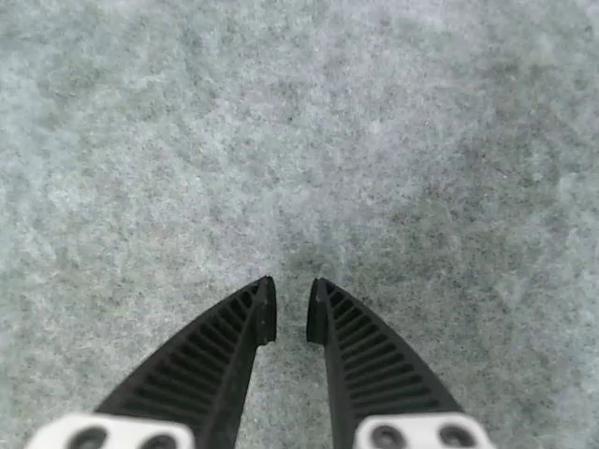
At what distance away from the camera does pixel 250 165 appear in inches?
5.63

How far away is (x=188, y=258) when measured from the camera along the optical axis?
0.140 meters

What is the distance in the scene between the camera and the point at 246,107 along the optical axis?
145 millimetres

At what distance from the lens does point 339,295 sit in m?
0.122

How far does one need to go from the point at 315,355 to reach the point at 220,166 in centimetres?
7.1

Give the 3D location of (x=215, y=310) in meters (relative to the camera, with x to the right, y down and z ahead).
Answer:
(-0.023, 0.021, 0.106)

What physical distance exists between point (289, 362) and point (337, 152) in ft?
0.234

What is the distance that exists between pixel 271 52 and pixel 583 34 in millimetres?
110

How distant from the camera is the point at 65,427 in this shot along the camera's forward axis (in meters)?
0.068

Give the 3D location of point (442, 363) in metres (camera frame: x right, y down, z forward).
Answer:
(0.043, 0.045, 0.137)

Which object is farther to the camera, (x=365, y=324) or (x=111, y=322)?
(x=111, y=322)

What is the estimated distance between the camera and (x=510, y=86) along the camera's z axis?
0.478 feet

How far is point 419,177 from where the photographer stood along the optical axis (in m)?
0.143

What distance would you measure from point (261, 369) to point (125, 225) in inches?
2.57

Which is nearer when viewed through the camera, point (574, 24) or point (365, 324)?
point (365, 324)

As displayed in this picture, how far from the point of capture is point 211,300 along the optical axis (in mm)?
139

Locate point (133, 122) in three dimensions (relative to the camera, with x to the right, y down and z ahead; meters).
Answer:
(-0.060, -0.035, 0.144)

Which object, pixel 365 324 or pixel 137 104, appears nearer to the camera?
pixel 365 324

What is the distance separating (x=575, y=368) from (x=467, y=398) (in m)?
0.037

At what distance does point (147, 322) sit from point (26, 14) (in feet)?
0.382

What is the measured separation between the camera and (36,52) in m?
0.146
